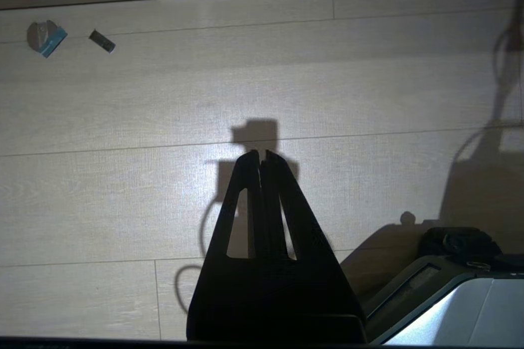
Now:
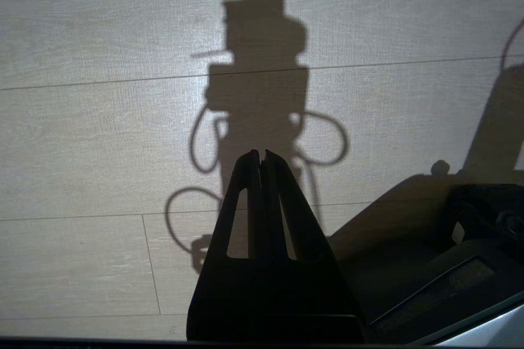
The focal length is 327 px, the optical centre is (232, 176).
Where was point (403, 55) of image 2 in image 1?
[363, 129]
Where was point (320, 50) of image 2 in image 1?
[300, 126]
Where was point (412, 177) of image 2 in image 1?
[386, 227]
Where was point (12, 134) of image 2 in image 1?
[56, 188]
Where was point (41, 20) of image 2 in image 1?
[95, 104]
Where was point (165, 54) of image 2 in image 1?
[184, 128]
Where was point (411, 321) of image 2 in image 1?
[383, 320]
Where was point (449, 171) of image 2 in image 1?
[416, 221]
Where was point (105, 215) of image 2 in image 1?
[122, 260]
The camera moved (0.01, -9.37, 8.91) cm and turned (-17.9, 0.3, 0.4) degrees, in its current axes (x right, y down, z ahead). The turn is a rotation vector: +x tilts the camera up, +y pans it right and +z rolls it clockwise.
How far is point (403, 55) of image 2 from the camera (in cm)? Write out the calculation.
Match in image 1: (363, 129)
Lens distortion: small
With the camera's turn undone = (363, 129) rotated by (17.9, -0.3, -0.4) degrees = (374, 15)
Shift in y = 15 - 55 = -40 px
Pixels from centre = 15 - 176 = -161 px
Depth = (focal length * move down - pixels from centre * move ahead) / shift = (327 * (-9.37) - (-161) * 8.91) / (-40) = (-3063.99 - (-1434.51)) / (-40) = -1629.48 / (-40) = 40.7 cm
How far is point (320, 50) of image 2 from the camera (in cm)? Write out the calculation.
Match in image 1: (300, 126)
Lens distortion: small
With the camera's turn undone = (300, 126) rotated by (17.9, -0.3, -0.4) degrees = (305, 12)
Shift in y = 12 - 50 = -38 px
Pixels from centre = 12 - 176 = -164 px
Depth = (focal length * move down - pixels from centre * move ahead) / shift = (327 * (-9.37) - (-164) * 8.91) / (-38) = (-3063.99 - (-1461.24)) / (-38) = -1602.75 / (-38) = 42.2 cm
